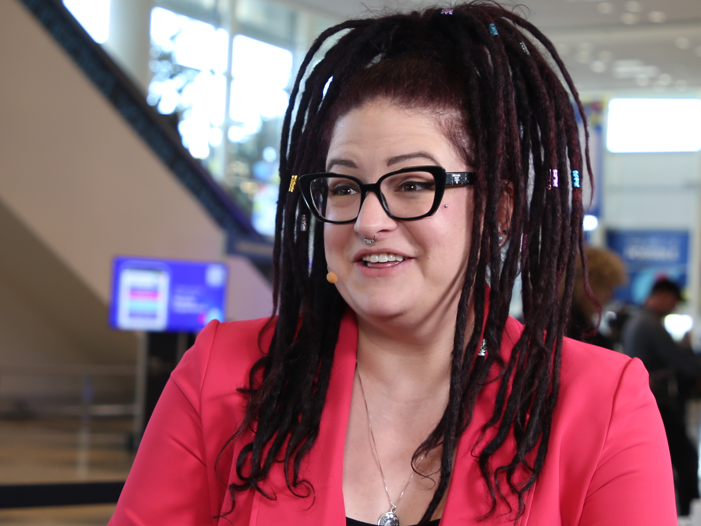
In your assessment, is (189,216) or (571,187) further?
(189,216)

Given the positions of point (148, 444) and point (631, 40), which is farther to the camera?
point (631, 40)

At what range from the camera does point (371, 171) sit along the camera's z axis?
1.37 m

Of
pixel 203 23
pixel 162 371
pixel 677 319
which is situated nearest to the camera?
pixel 162 371

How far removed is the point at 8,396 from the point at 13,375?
0.22 meters

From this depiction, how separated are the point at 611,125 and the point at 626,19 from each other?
6.15m

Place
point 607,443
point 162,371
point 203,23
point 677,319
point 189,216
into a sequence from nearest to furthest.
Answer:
point 607,443
point 162,371
point 189,216
point 203,23
point 677,319

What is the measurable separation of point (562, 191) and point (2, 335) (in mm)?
11220

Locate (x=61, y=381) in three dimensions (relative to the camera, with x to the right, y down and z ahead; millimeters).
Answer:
(-3081, 1270, 12460)

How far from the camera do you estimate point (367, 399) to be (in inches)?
58.8

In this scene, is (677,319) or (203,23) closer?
(203,23)

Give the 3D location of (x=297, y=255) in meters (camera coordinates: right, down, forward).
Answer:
(-0.07, -0.01, 1.57)

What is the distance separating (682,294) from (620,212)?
1677 centimetres

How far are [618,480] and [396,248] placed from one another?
1.22 feet

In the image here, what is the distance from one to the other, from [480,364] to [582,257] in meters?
0.18

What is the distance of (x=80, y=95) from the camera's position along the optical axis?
1047 centimetres

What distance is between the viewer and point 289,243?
1.58 m

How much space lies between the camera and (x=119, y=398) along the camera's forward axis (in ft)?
42.0

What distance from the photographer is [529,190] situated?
1.46m

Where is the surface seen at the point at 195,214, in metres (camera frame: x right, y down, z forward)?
(-1.57, -0.49, 11.91)

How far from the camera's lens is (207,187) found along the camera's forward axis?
12.1 metres

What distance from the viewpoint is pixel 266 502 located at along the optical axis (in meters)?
1.37

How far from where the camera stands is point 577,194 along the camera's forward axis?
4.86 feet
